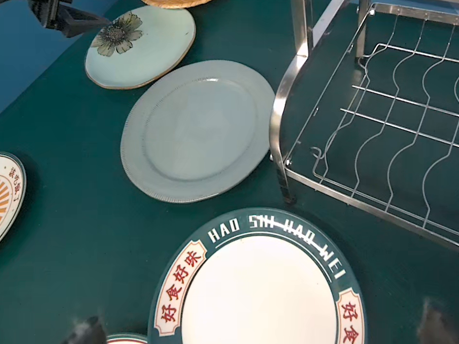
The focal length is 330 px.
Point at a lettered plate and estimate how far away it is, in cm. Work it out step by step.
Location: (258, 328)
Opposite edges: (148, 328), (367, 341)
Apparent size = √((367 - 148)² + (341 - 328)²) = 219 px
Physical size ≈ 19.7 cm
Depth = focal length × physical size / apparent size = 330 × 19.7 / 219 = 29.7 cm
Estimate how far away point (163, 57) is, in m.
0.556
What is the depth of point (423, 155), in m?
0.382
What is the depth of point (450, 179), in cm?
36.2
